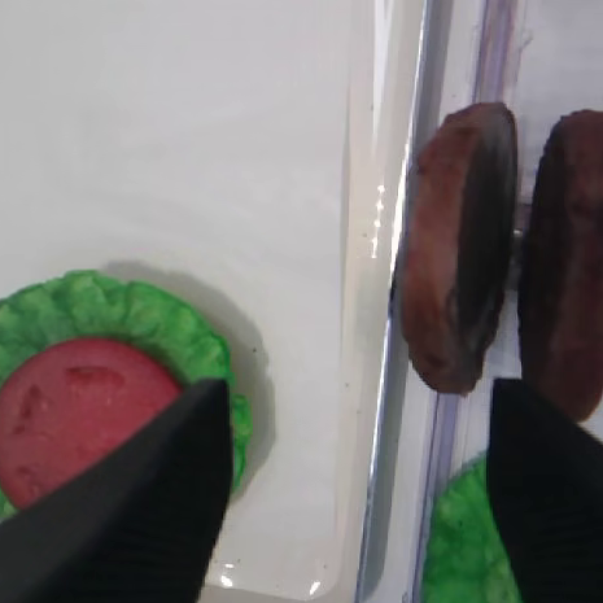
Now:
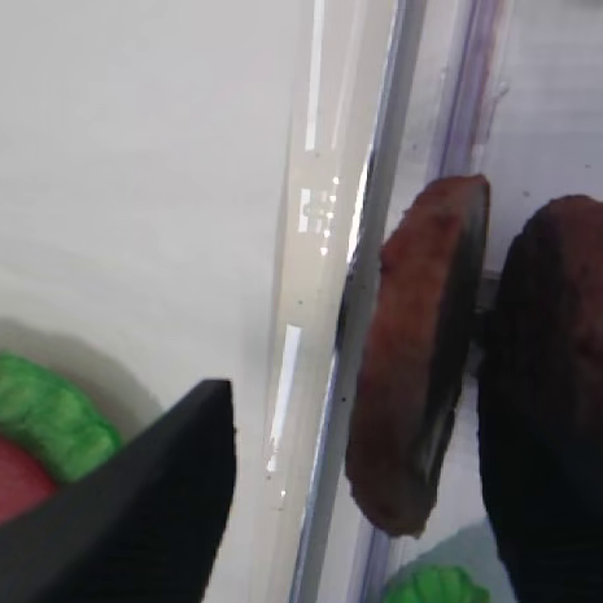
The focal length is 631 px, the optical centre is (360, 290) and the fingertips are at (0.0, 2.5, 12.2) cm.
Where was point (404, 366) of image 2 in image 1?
[438, 239]
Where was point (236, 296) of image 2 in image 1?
[313, 231]
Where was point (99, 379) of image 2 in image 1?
[207, 307]
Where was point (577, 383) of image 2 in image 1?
[573, 236]
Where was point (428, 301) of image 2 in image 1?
[454, 188]
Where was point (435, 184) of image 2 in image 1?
[462, 110]
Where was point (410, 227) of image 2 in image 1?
[439, 137]
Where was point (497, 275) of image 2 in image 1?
[530, 199]
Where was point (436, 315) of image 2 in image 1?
[461, 199]
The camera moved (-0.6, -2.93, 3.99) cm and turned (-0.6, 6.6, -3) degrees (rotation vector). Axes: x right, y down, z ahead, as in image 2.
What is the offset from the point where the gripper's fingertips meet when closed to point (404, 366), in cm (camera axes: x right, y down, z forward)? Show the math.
In image 1: (438, 239)
Lens distortion: small
Without the rotation = (438, 239) rotated by (0.6, -6.6, 3) degrees = (368, 235)
Shift in y = 235 − 366 = -131 px
Pixels from centre = 235 − 290 = -55 px
Depth = (focal length × move down − pixels from centre × move ahead) / shift = (631 × (-2.93) − (-55) × 3.99) / (-131) = (-1848.83 − (-219.45)) / (-131) = -1629.38 / (-131) = 12.4 cm
Right of the camera = (x − centre x) × depth / focal length = (404 − 360) × 12.4 / 631 = 0.9 cm
Down from the camera = (y − centre y) × depth / focal length = (366 − 290) × 12.4 / 631 = 1.5 cm
Offset = (right, down, depth) − fingertips = (0.9, 1.5, 12.4) − (0.0, 2.5, 12.2) = (0.9, -1.0, 0.2) cm
Is that point where the fingertips would close? maybe
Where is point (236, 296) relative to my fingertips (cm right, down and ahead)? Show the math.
In image 1: (313, 231)
Lens distortion: small
Without the rotation = (313, 231) rotated by (0.6, -6.6, 3) degrees = (242, 219)
Shift in y = 219 − 296 = -77 px
Pixels from centre = 219 − 290 = -71 px
Depth = (focal length × move down − pixels from centre × move ahead) / shift = (631 × (-2.93) − (-71) × 3.99) / (-77) = (-1848.83 − (-283.29)) / (-77) = -1565.54 / (-77) = 20.3 cm
Right of the camera = (x − centre x) × depth / focal length = (236 − 360) × 20.3 / 631 = -4.0 cm
Down from the camera = (y − centre y) × depth / focal length = (296 − 290) × 20.3 / 631 = 0.2 cm
Offset = (right, down, depth) − fingertips = (-4.0, 0.2, 20.3) − (0.0, 2.5, 12.2) = (-4.0, -2.3, 8.1) cm
Is that point where the fingertips would close? no
